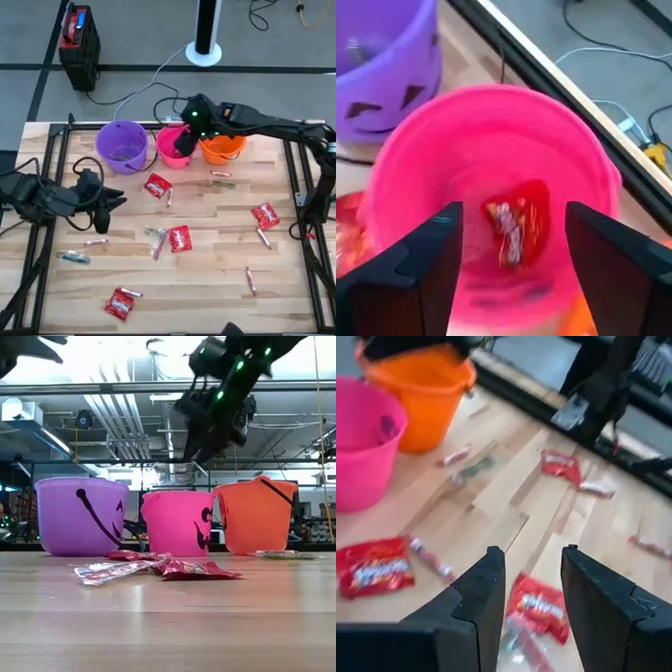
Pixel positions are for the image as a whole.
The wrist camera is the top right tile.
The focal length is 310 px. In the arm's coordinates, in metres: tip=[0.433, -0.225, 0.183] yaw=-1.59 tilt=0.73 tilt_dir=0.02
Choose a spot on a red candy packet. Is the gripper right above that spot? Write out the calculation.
Red candy packet: at (513, 223)
Where the gripper would land: (513, 256)
Error right in the image ≈ 0.000 m
Error up in the image ≈ 0.027 m
Image right, in the arm's axes = (cos(yaw), sin(yaw)) = (cos(-1.59), sin(-1.59)) = (-0.019, -1.000)
Image up, in the arm's axes = (-sin(yaw), cos(yaw)) = (1.000, -0.019)
Move = error right × image right + error up × image up = 0.000 × (-0.019, -1.000) + 0.027 × (1.000, -0.019) = (0.027, -0.001) m
Target = tip + move = (0.433, -0.225) + (0.027, -0.001) = (0.460, -0.226) m
Length of the move = √(0.027² + (-0.001)²) = 0.027 m
Lined up (within 0.02 m)? 0.027 ≥ 0.02, so no
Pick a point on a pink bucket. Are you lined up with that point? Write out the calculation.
Pink bucket: at (486, 130)
Where the gripper would land: (513, 256)
Error right in the image ≈ -0.021 m
Error up in the image ≈ 0.092 m
Image right, in the arm's axes = (cos(yaw), sin(yaw)) = (cos(-1.59), sin(-1.59)) = (-0.019, -1.000)
Image up, in the arm's axes = (-sin(yaw), cos(yaw)) = (1.000, -0.019)
Move = error right × image right + error up × image up = -0.021 × (-0.019, -1.000) + 0.092 × (1.000, -0.019) = (0.092, 0.019) m
Target = tip + move = (0.433, -0.225) + (0.092, 0.019) = (0.525, -0.206) m
Length of the move = √(0.092² + 0.019²) = 0.094 m
Lined up (within 0.02 m)? 0.094 ≥ 0.02, so no
